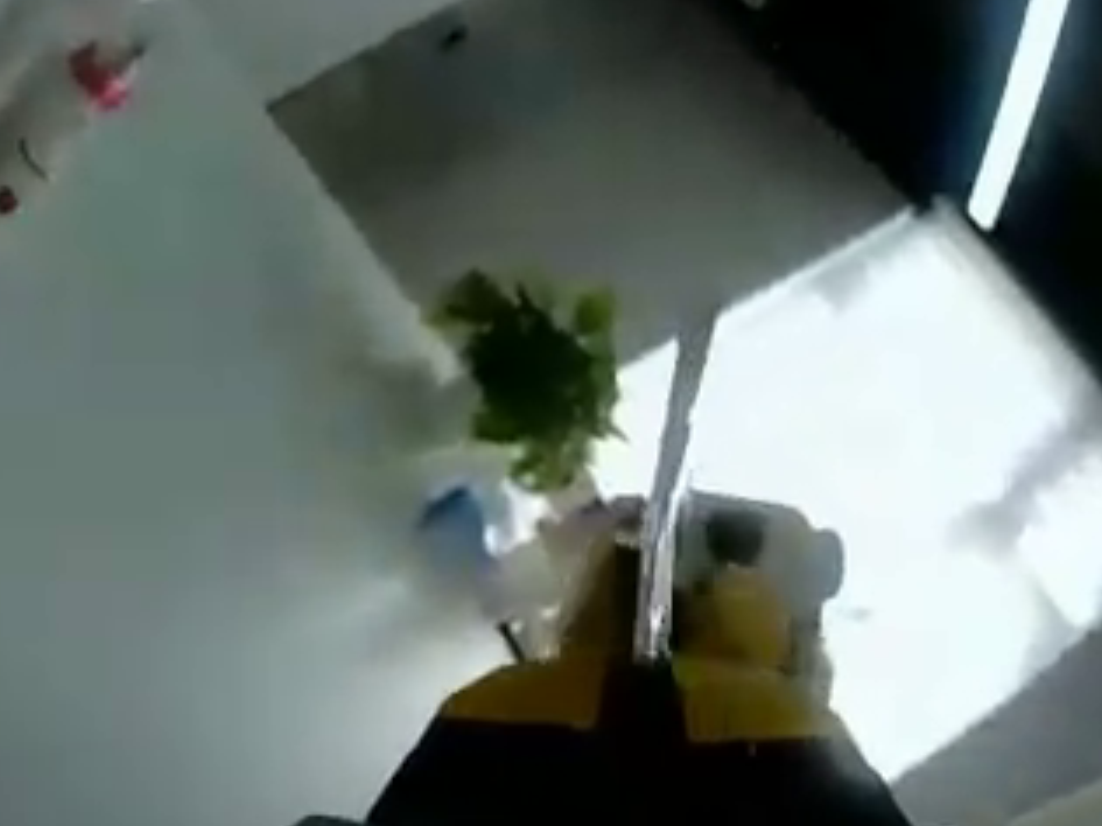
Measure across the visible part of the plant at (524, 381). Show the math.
Physical span: about 33.3 cm
Edge pixels: (524, 285), (524, 484)
Apparent span = 484 - 285 = 199 px
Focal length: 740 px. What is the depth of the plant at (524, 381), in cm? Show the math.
Distance = focal length * physical span / apparent span = 740 * 33.3 / 199 = 123.8 cm
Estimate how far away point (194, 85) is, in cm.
82.6
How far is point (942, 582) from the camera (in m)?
2.261
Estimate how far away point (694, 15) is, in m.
3.391
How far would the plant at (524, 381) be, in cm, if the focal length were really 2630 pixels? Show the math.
Distance = focal length * physical span / apparent span = 2630 * 33.3 / 199 = 440.1 cm
